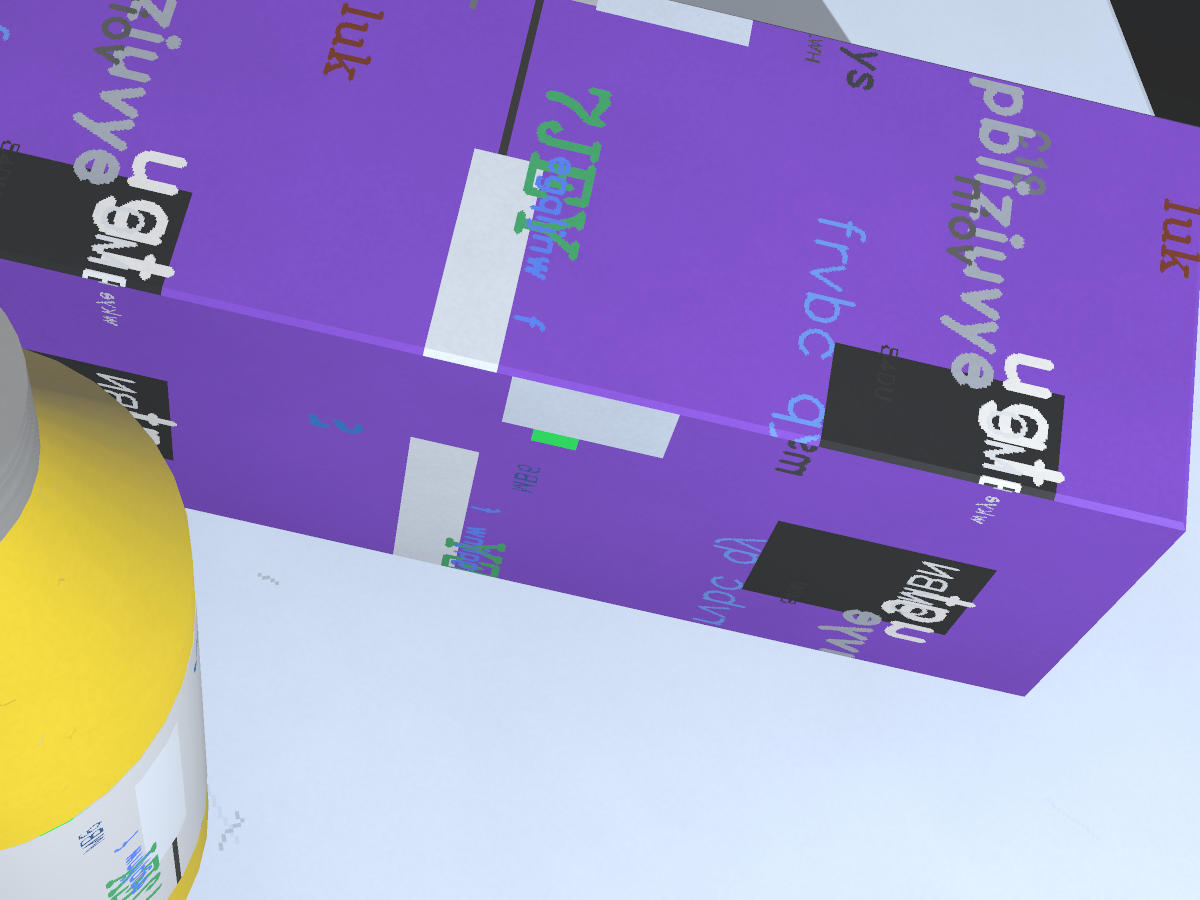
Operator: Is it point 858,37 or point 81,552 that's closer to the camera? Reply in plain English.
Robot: Point 81,552.
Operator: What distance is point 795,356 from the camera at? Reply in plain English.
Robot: The camera is 28.8 centimeters from point 795,356.
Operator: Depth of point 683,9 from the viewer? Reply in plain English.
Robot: Roughly 31.1 centimeters from the viewpoint.
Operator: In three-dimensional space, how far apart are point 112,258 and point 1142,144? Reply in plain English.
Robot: Around 14.9 centimeters.
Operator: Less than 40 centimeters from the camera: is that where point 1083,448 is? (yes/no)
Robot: yes
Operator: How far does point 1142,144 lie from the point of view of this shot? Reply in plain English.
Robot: Looks like 31.2 centimeters.
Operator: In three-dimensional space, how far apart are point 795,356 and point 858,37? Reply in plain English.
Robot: I get 13.2 centimeters.
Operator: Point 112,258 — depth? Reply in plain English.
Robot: Looks like 27.9 centimeters.
